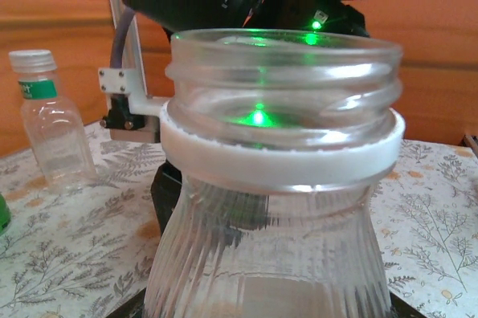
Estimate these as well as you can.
According to the wrist camera, the white cap at pixel <29, 60> sits relative to the claw's center line at 51 mm up.
The horizontal offset in the image from the tool tip to the green bottle at pixel <4, 210> is 267 mm left.
The left/right displacement of the white cap at pixel <29, 60> relative to the tool tip is 244 mm left.
For alignment with the small bottle at pixel <52, 120>, the direction of travel is left.
Ignoring sideways offset, the small bottle at pixel <52, 120> is ahead of the fingertips along the gripper's pointing direction by 281 mm.
The white cap at pixel <29, 60> appears at a camera distance of 326 mm.
The fingertips would come level with the green bottle at pixel <4, 210> after a forward move of 206 mm.
